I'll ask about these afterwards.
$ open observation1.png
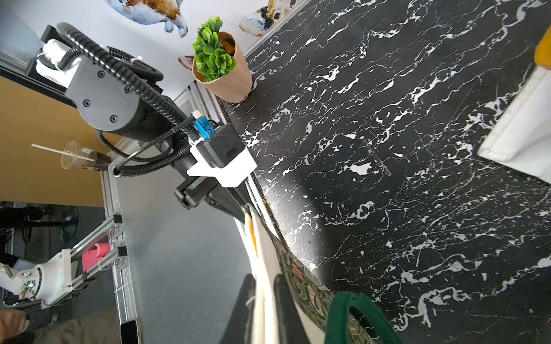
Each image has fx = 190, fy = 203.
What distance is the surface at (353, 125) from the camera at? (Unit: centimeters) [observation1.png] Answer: Maybe 43.9 cm.
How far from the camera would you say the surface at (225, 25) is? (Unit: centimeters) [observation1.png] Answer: Maybe 59.0 cm.
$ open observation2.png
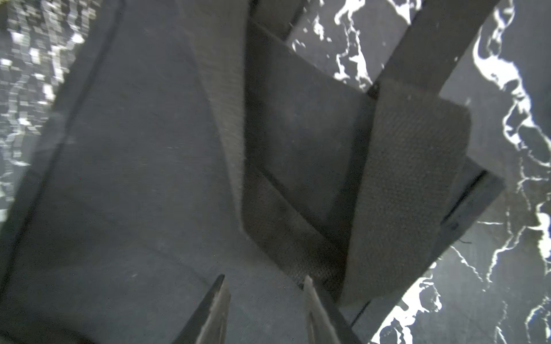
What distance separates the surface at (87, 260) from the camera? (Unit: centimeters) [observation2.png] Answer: Depth: 14.8 cm.
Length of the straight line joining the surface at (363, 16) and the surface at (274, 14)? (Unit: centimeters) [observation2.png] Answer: About 6.1 cm apart.
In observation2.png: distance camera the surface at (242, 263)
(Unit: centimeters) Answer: Its depth is about 14.7 cm.
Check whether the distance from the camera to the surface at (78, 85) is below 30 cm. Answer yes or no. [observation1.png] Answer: Yes
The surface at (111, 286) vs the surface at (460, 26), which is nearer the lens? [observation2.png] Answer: The surface at (460, 26) is closest.
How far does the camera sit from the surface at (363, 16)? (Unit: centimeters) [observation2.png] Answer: 13.2 cm.
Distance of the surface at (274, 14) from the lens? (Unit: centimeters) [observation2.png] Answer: It's about 13.6 cm away.
